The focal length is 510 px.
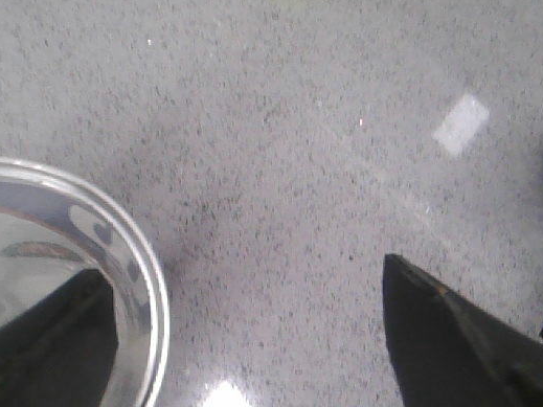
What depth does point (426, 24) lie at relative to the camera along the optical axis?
437 mm

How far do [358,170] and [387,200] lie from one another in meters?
0.030

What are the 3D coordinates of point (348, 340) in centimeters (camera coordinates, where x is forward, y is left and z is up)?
(33.7, -4.9, -8.8)

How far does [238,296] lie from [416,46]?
257 millimetres

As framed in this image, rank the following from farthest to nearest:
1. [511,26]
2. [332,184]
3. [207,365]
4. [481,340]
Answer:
[511,26] > [332,184] > [207,365] > [481,340]

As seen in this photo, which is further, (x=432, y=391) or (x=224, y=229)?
(x=224, y=229)

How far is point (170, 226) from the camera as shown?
324mm

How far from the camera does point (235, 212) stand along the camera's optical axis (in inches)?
13.35

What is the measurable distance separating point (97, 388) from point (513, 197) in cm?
38.0

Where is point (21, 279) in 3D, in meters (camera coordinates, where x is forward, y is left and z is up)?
(0.290, 0.142, -0.043)

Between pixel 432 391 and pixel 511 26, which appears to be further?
pixel 511 26

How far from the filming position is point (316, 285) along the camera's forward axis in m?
0.341

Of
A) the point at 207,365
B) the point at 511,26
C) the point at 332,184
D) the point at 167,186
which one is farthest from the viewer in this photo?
the point at 511,26

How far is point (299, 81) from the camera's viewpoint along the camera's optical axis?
0.384 metres

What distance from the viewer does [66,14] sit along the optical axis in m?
0.346

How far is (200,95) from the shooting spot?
357 millimetres

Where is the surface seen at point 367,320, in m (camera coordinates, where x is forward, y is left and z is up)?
(0.345, -0.063, -0.077)

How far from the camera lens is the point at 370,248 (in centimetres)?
36.1

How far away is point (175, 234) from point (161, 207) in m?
0.020

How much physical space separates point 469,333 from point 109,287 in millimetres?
69

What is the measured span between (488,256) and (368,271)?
0.319 ft

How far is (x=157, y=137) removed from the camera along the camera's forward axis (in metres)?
0.339

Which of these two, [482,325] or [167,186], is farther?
[167,186]
